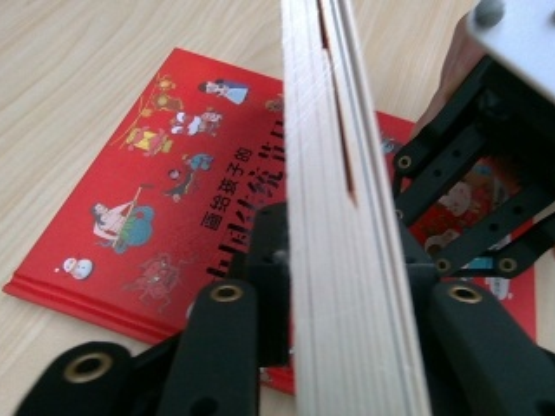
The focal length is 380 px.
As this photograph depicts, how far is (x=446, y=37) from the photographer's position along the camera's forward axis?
0.303 metres

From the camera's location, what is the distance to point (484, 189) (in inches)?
8.66

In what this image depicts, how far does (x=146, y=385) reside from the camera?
0.066 metres

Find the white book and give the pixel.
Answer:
(339,174)

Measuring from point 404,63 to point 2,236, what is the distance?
11.10 inches

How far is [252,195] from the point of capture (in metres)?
0.205

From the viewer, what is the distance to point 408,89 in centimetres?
27.0

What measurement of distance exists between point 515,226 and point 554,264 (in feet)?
0.361

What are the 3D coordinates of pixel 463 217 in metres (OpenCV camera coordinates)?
(0.106, 0.005, 0.209)

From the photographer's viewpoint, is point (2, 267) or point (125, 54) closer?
point (2, 267)

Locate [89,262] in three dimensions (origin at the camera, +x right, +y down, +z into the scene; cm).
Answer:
(-8.9, 2.6, 18.0)

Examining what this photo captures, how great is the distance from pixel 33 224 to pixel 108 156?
0.051 m

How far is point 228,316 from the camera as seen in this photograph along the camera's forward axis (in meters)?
0.069

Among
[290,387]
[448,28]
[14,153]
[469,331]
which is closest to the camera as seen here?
[469,331]

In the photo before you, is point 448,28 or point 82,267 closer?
point 82,267

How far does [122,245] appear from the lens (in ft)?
0.609

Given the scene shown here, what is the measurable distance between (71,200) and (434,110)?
0.179 metres

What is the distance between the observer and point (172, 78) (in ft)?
0.788
